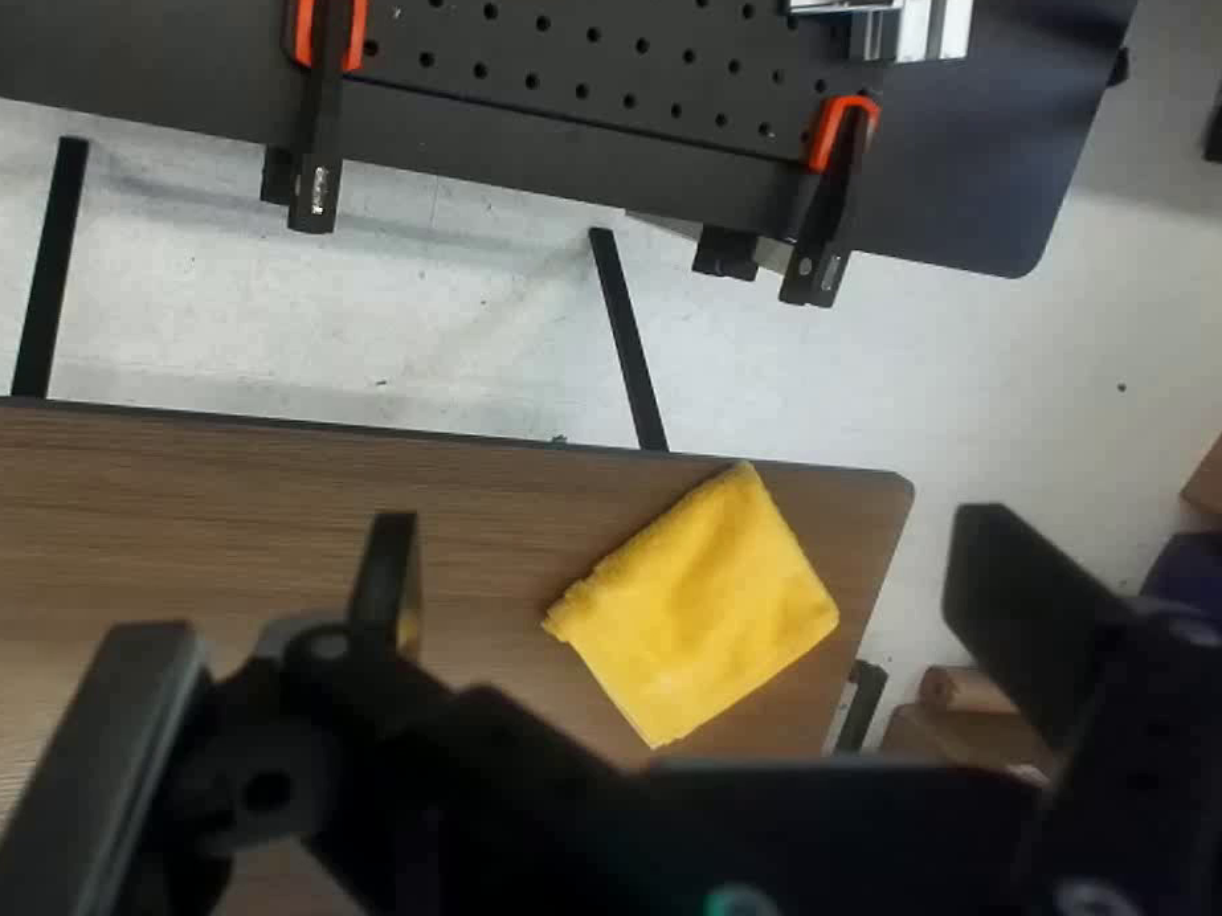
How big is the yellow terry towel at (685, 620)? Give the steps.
Physical size ≈ 17.2 cm
Edge pixels: (601, 685), (794, 536)
Size in pixels = √((794 − 601)² + (685 − 536)²) = 244 px
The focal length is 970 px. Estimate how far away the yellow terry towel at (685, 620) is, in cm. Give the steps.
Distance from the camera = focal length × physical size / size in pixels = 970 × 17.2 / 244 = 68.4 cm
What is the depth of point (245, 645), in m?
0.59
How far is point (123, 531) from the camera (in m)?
0.54
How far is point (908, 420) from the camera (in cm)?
158.5
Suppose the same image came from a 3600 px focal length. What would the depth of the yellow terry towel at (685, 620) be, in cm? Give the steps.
Distance from the camera = focal length × physical size / size in pixels = 3600 × 17.2 / 244 = 253.8 cm
